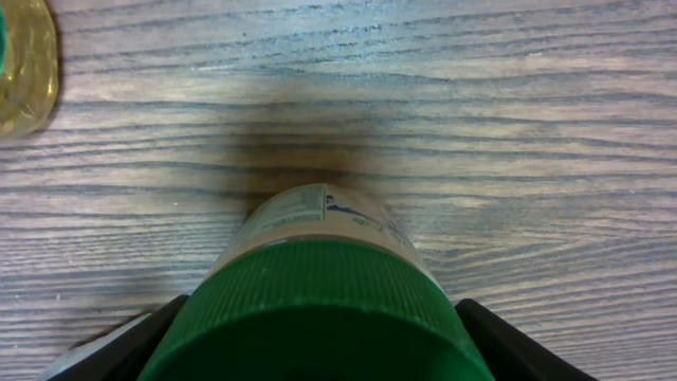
Identify whichever of the wide green ribbed cap @ (316, 302) and point (347, 95) lies farther from the camera.
[A] point (347, 95) [B] the wide green ribbed cap @ (316, 302)
=> [A]
Tell me the distance from the viewpoint to the small gold bottle @ (21, 64).
[A] 19.7 centimetres [B] 10.2 centimetres
=> [B]
Estimate the distance from the camera to point (269, 28).
[A] 11.8 centimetres [B] 18.1 centimetres
=> [A]
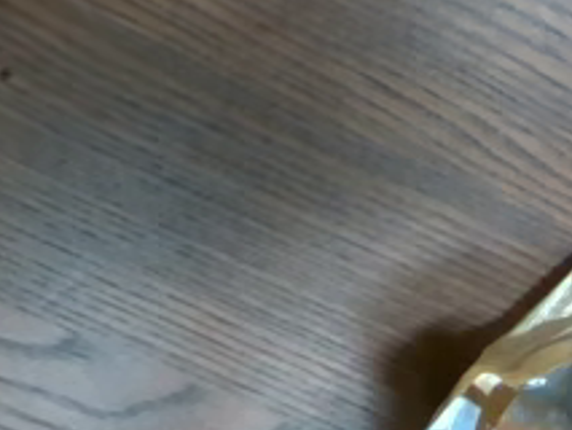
Identify whichever of point (103, 25) and point (49, 345) lies farther from the camera.
[A] point (103, 25) [B] point (49, 345)
=> [B]
Tell me the distance from the viewpoint to point (527, 1).
[A] 15.2 centimetres [B] 22.1 centimetres [C] 10.4 centimetres
=> [B]
Estimate the distance from the camera to point (369, 307).
[A] 25.6 centimetres [B] 193.3 centimetres [C] 98.6 centimetres [D] 50.3 centimetres
=> [A]
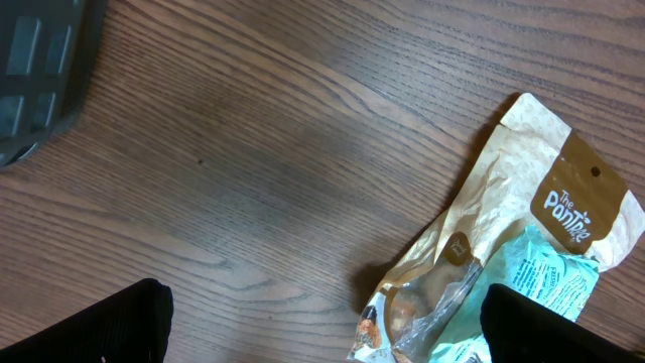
Identify whichever of the basket @ (40, 81) and the pouch @ (504, 232) lies farther from the camera.
[A] the pouch [B] the basket
=> [A]
Tell me the distance from the viewpoint to point (440, 104).
[A] 22.3 centimetres [B] 34.4 centimetres
=> [A]
Estimate the distance from the camera to point (108, 131).
[A] 11.1 centimetres [B] 5.5 centimetres [C] 22.6 centimetres [D] 45.8 centimetres
=> [C]
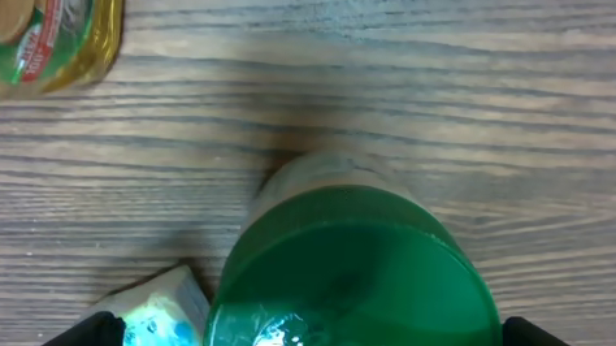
Identify whichever of the bottle @ (13, 14) and the teal packet @ (161, 338) lies farther from the camera.
[A] the bottle [B] the teal packet
=> [B]
Tell me the distance from the viewpoint to the green lid @ (350, 307).
[A] 4.4 centimetres [B] 8.3 centimetres
=> [B]
Estimate the distance from the camera to point (603, 190).
[A] 9.7 centimetres [B] 16.9 centimetres
=> [B]
